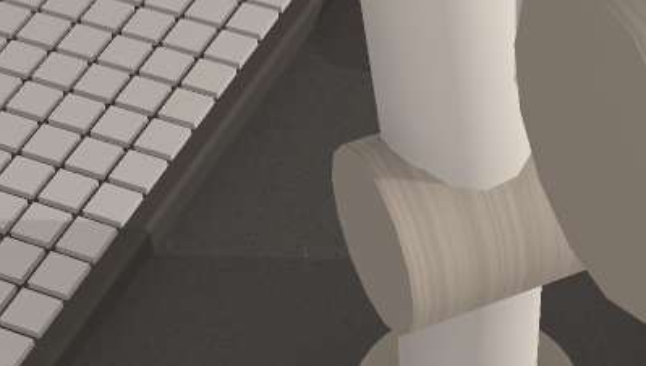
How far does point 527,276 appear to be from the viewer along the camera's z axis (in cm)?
48.1

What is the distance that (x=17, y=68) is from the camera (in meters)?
0.70

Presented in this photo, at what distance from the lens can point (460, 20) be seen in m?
0.44

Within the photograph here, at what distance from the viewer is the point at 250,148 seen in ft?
2.26

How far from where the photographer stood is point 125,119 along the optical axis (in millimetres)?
679

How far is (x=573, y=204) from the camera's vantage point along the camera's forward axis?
0.934 ft

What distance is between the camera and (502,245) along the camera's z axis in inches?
18.52
